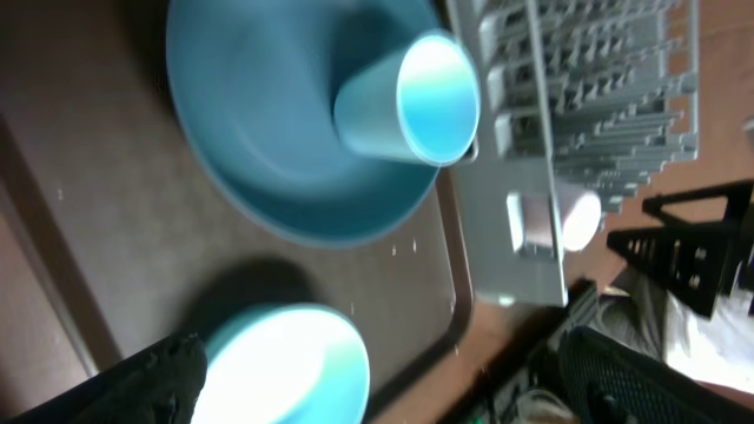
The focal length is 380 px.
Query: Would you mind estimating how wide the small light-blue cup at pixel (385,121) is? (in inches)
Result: 3.9 in
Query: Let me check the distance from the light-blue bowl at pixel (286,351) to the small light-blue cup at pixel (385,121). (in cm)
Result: 17.3 cm
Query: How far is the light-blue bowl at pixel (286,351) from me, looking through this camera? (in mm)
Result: 271 mm
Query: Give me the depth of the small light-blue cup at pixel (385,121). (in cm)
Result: 23.0 cm
